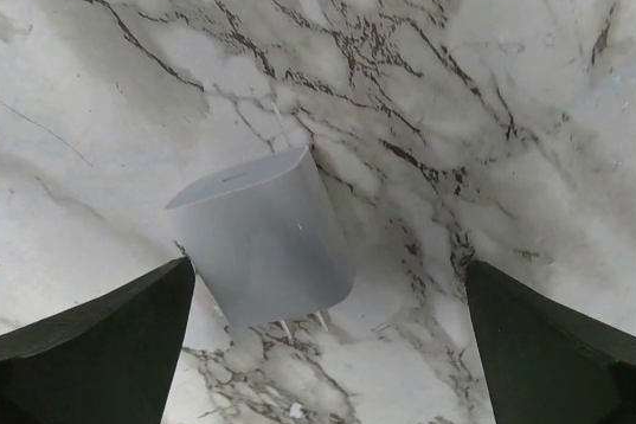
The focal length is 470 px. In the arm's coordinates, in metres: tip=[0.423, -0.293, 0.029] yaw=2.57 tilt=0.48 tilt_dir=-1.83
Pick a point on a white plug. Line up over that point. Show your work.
White plug: at (265, 235)
Spot straight below the gripper: (329, 272)
Error right in the image ≈ -0.013 m
Error up in the image ≈ 0.022 m
Image right, in the arm's axes = (cos(yaw), sin(yaw)) = (cos(2.57), sin(2.57)) = (-0.841, 0.541)
Image up, in the arm's axes = (-sin(yaw), cos(yaw)) = (-0.541, -0.841)
Move = error right × image right + error up × image up = -0.013 × (-0.841, 0.541) + 0.022 × (-0.541, -0.841) = (-0.001, -0.026) m
New position = tip + move = (0.423, -0.293) + (-0.001, -0.026) = (0.422, -0.319) m
Length of the move = √((-0.001)² + (-0.026)²) = 0.026 m
Lined up to begin with (within 0.02 m)? 0.026 ≥ 0.02, so no
